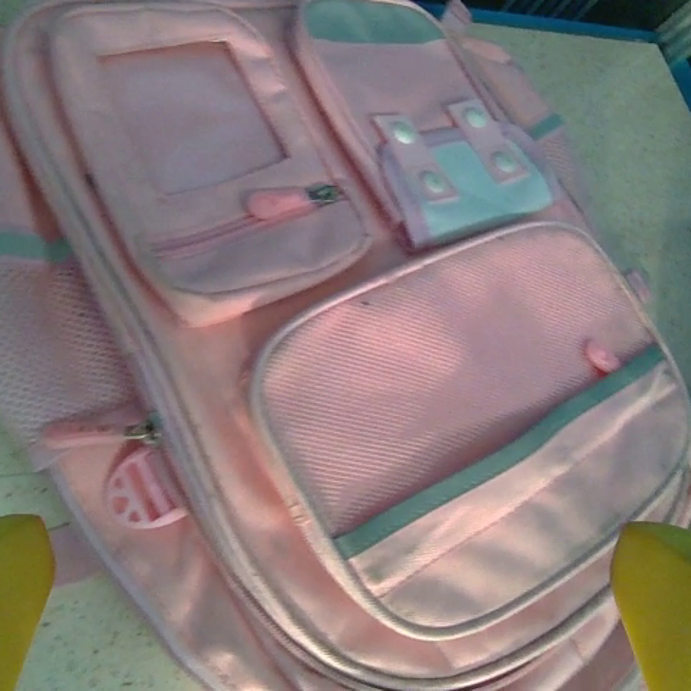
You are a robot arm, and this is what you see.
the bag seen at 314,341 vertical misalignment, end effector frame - down: 32 millimetres
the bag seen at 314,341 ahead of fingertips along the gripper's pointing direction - 140 millimetres
